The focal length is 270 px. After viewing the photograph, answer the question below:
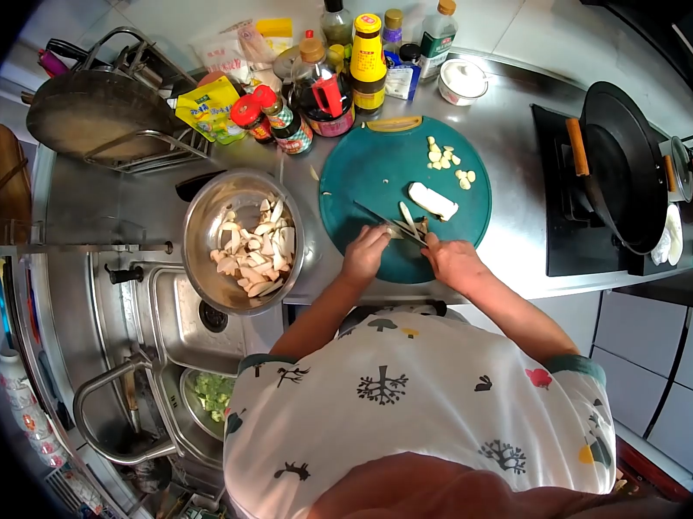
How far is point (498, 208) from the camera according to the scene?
50.6 cm

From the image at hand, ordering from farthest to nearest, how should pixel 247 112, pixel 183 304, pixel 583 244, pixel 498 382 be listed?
pixel 183 304, pixel 583 244, pixel 247 112, pixel 498 382

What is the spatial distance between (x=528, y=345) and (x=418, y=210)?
1.082ft

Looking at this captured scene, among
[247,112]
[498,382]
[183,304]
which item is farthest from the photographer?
[183,304]

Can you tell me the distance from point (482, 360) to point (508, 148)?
49.4 cm

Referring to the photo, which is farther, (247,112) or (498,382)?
(247,112)

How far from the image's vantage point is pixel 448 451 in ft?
0.523

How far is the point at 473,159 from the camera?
1.621ft

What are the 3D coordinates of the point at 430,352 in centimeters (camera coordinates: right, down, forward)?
(9.1, 10.4, 27.0)

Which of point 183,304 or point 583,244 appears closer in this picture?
point 583,244

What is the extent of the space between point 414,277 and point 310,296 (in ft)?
0.798

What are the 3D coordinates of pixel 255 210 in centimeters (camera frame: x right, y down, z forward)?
(-20.0, -10.5, 55.4)

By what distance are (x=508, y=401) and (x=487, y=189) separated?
446mm

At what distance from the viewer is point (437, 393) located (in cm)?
22.1

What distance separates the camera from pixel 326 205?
53.5 cm

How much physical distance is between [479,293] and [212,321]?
2.355ft

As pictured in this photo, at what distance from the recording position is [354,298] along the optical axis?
18.50 inches

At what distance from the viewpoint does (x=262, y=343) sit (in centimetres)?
57.1

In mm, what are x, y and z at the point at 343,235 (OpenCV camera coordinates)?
(-6, -49, 540)

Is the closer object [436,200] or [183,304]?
[436,200]

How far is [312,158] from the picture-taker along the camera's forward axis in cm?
54.7

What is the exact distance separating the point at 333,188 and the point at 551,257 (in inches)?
20.79

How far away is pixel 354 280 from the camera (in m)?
0.462
